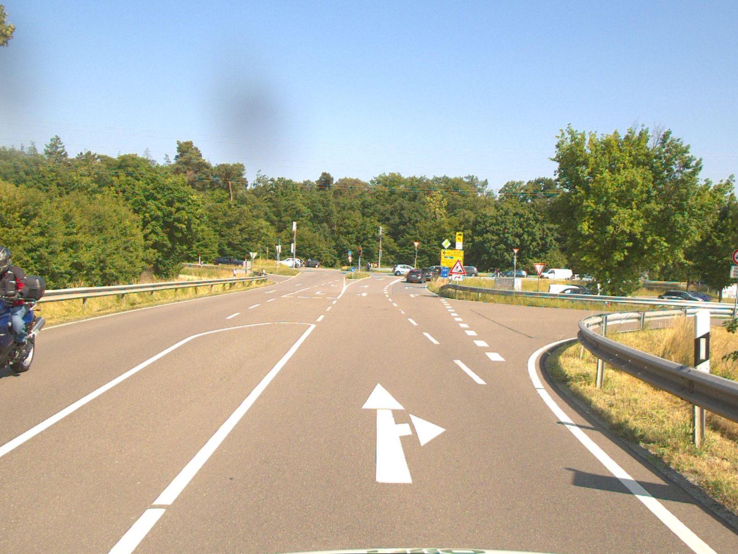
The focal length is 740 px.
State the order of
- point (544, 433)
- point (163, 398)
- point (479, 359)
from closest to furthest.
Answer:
1. point (544, 433)
2. point (163, 398)
3. point (479, 359)

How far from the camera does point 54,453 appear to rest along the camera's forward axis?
627 centimetres

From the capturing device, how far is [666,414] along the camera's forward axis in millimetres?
8548

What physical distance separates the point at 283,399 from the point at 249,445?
2446 mm

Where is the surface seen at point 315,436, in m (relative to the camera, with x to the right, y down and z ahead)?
(-0.51, 1.43, 7.06)

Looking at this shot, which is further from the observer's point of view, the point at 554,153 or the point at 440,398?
the point at 554,153

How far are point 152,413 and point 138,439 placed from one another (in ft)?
4.02

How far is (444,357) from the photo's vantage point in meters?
14.0

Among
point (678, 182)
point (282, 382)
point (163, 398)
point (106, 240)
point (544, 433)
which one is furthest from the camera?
point (106, 240)

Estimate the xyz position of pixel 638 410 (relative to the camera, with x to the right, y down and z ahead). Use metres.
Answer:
(3.20, 1.51, 8.77)

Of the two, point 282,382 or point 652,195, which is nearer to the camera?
point 282,382

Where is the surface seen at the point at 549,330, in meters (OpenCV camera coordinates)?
(5.37, 1.51, 22.03)

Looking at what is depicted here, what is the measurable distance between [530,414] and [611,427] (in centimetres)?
94

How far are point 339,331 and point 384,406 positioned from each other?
35.3ft

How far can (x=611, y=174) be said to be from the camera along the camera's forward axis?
39.0 m

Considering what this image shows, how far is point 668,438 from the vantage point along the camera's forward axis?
7.10 metres

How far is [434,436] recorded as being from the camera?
7.10 m

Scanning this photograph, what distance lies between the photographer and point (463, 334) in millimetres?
19723

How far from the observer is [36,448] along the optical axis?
6.33 meters

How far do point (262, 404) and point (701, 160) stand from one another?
36032 mm

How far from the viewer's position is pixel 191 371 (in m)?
11.1

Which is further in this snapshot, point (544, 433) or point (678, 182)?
point (678, 182)

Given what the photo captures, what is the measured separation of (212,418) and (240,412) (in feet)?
1.49
